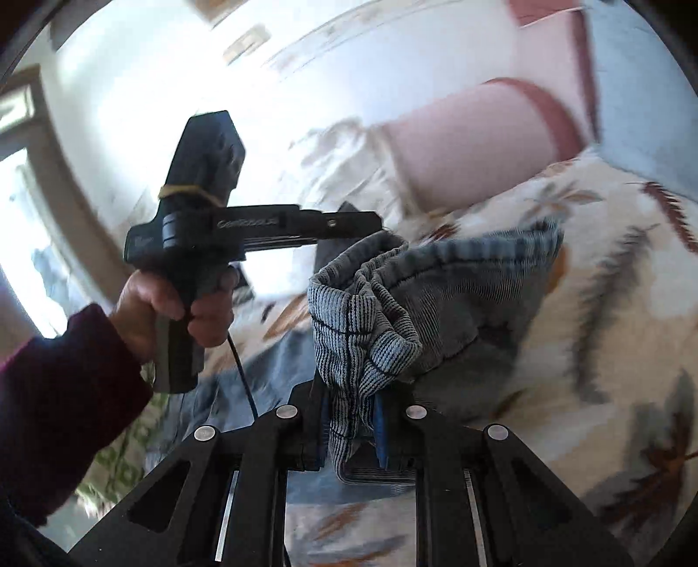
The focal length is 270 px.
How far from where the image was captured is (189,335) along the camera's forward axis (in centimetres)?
16.9

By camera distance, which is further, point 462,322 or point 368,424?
point 462,322

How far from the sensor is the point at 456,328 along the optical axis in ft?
0.424

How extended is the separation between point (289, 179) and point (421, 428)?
1.807 ft

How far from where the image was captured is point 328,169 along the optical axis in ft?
1.588

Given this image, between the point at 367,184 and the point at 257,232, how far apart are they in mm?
372

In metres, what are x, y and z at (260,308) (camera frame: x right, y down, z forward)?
(-0.193, 0.038, 0.581)

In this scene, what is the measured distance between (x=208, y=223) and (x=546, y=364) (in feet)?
0.852

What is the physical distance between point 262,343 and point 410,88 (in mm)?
753

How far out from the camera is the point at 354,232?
0.580ft

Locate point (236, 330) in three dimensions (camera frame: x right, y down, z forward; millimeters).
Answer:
(-247, 87, 562)

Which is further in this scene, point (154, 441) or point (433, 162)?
point (433, 162)

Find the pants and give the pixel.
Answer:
(436, 305)

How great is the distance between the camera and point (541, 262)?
0.107m

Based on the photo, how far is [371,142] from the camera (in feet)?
1.553

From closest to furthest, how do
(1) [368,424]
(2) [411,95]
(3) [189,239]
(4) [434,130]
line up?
(1) [368,424], (3) [189,239], (4) [434,130], (2) [411,95]

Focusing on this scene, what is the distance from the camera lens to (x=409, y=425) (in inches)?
2.93

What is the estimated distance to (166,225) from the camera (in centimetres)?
12.5
